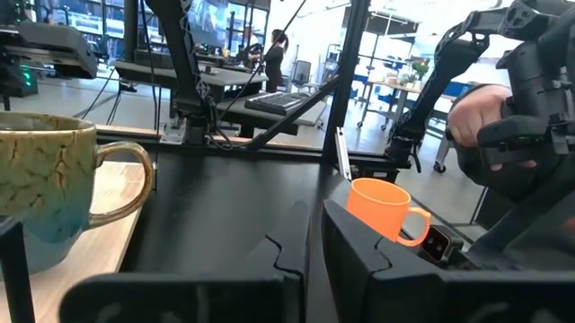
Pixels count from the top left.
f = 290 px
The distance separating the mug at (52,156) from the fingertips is 18.6 cm.
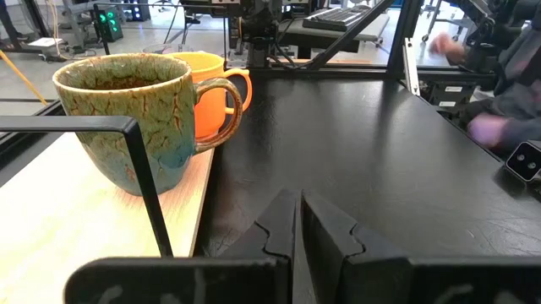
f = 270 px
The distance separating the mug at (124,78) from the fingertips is 22.5 cm.
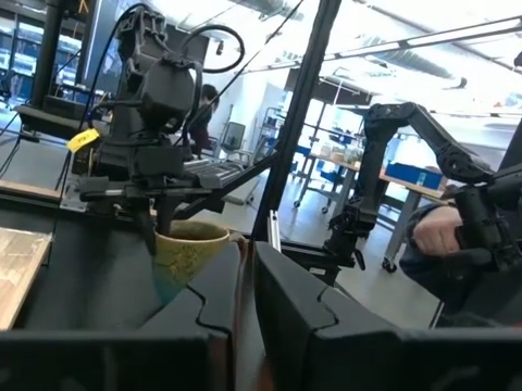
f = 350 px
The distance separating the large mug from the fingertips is 32.3 cm.
